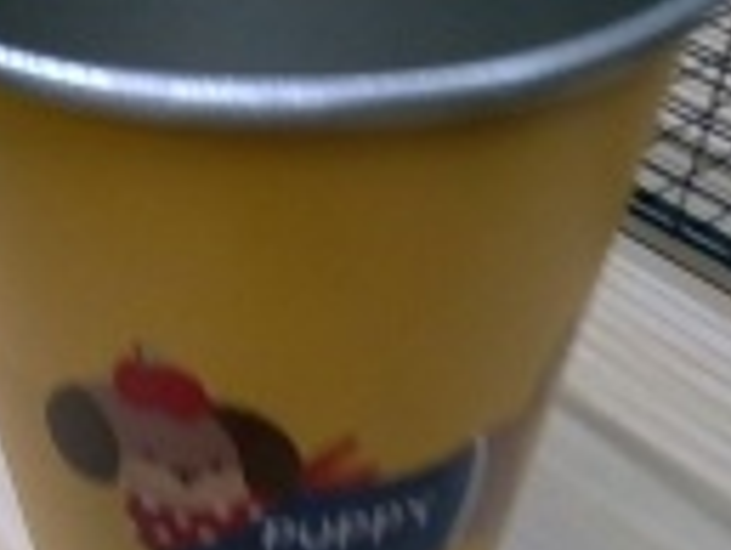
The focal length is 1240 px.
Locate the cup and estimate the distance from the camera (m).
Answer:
(280,275), 0.101 m

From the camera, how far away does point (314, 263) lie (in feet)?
0.33

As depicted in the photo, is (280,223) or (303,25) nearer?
(280,223)

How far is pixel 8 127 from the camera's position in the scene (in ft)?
0.32

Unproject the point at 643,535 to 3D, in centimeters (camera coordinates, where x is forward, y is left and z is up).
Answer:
(20.7, -4.4, -4.2)

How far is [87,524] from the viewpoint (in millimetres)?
133

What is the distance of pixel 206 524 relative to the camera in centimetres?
12.5

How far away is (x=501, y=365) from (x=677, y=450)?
0.366 feet

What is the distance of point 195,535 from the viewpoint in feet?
0.41

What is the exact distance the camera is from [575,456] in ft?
0.72

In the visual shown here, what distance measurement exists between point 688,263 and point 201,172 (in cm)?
18.6

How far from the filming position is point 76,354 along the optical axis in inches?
4.41

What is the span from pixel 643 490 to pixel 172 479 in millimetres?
115

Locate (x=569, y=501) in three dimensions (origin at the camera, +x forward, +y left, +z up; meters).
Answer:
(0.212, -0.033, -0.038)

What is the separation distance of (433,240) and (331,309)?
0.034 ft

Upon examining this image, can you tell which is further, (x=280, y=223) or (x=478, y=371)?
(x=478, y=371)

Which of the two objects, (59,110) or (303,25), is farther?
(303,25)

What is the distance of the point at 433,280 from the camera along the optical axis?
4.18 inches
